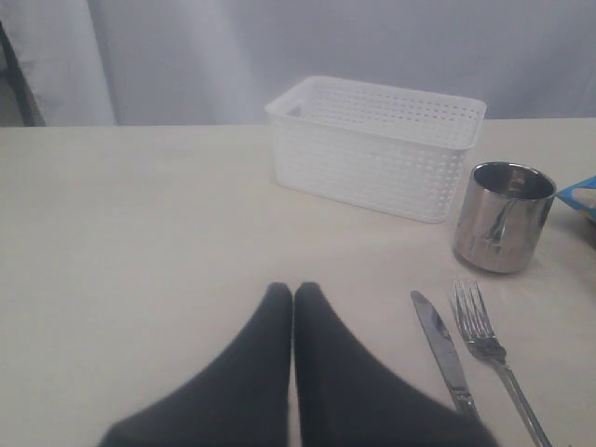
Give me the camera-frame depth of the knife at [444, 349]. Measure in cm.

34.0 centimetres

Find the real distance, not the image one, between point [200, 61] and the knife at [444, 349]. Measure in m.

0.626 metres

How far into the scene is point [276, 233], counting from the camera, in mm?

461 millimetres

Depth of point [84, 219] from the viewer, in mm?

480 millimetres

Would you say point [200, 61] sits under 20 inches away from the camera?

no

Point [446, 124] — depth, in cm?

54.7 centimetres

